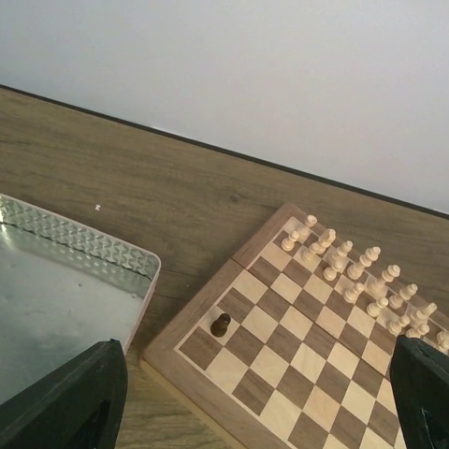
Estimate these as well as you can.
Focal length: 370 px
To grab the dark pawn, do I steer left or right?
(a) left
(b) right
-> (a)
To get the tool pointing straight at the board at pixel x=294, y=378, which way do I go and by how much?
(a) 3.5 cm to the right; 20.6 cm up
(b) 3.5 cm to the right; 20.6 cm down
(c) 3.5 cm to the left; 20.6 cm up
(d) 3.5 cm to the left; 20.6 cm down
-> (b)
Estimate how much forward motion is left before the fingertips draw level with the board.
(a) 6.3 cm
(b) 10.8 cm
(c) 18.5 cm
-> (c)
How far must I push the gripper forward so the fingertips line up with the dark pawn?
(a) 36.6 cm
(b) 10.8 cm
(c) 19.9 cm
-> (c)
